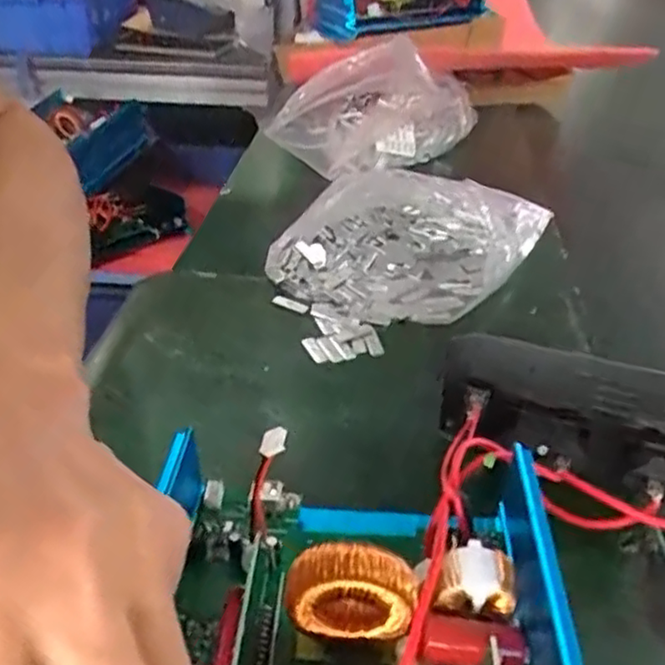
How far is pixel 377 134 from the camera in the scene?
620 millimetres

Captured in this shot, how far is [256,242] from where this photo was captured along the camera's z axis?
0.845 metres

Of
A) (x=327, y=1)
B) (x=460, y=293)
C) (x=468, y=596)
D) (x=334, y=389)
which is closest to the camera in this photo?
(x=468, y=596)

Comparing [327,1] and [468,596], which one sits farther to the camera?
[327,1]

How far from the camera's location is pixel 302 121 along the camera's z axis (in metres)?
0.582

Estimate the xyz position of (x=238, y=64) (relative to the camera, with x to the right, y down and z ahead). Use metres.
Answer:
(-0.130, -0.370, 0.924)

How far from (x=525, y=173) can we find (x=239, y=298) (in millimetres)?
587

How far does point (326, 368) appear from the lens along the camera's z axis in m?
0.389

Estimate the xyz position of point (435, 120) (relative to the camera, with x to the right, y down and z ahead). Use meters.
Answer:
(0.097, -0.198, 0.626)

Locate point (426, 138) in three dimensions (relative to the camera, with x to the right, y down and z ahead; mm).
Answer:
(88, -181, 625)

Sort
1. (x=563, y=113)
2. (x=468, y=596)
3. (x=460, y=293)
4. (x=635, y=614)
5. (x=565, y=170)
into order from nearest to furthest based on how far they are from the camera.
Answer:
(x=468, y=596) → (x=635, y=614) → (x=460, y=293) → (x=563, y=113) → (x=565, y=170)

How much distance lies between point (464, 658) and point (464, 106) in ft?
1.812

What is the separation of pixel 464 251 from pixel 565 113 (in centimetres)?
36.3

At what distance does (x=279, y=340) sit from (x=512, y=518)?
0.181 meters

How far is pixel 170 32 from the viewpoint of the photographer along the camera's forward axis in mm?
954

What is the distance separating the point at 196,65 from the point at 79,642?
3.036 feet

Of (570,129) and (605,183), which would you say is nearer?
(570,129)

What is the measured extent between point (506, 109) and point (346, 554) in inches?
28.09

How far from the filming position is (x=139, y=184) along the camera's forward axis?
84.6cm

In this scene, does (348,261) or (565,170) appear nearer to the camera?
(348,261)

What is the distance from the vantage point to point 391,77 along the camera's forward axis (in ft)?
1.861

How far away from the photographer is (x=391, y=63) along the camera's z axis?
1.827 ft

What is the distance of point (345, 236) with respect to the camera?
1.639ft
